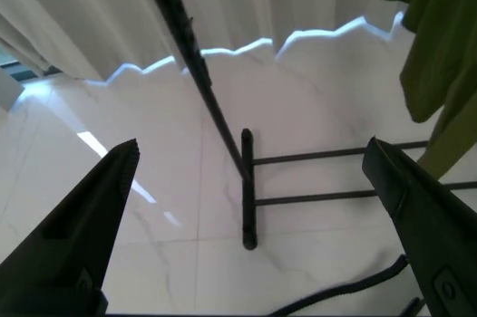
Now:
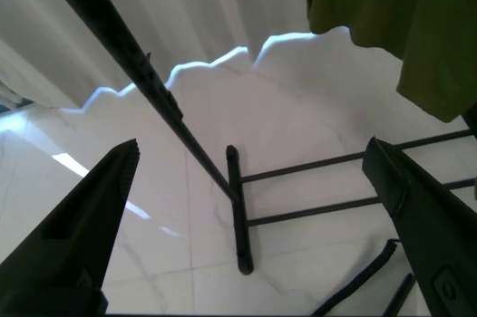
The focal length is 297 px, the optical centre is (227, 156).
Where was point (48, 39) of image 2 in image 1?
[84, 10]
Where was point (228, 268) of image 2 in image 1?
[233, 242]
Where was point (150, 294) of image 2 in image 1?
[155, 259]
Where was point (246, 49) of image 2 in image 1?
[270, 41]
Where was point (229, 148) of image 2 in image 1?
[245, 131]
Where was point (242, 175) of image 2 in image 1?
[255, 157]
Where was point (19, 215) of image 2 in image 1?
[37, 175]
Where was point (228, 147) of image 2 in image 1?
[244, 130]
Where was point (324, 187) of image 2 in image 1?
[333, 176]
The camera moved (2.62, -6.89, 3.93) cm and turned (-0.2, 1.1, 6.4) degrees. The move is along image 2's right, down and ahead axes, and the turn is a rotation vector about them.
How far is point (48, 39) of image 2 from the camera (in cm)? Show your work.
Same point in image 1: (84, 10)
Lens distortion: small
With the camera's turn undone = (84, 10) rotated by (0.2, -1.1, -6.4) degrees = (61, 25)
Parallax in y = 25 - 39 = -14 px
Pixels from centre = 25 - 156 = -131 px
Depth = (focal length * move down - pixels from centre * move ahead) / parallax = (297 * (-6.89) - (-131) * 3.93) / (-14) = (-2046.33 - (-514.83)) / (-14) = -1531.5 / (-14) = 109.4 cm
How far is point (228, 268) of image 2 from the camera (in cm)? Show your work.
Same point in image 1: (233, 242)
Lens distortion: small
With the camera's turn undone = (233, 242) rotated by (0.2, -1.1, -6.4) degrees = (237, 240)
Parallax in y = 240 - 268 = -28 px
Pixels from centre = 240 - 156 = 84 px
Depth = (focal length * move down - pixels from centre * move ahead) / parallax = (297 * (-6.89) - 84 * 3.93) / (-28) = (-2046.33 - 330.12) / (-28) = -2376.45 / (-28) = 84.9 cm
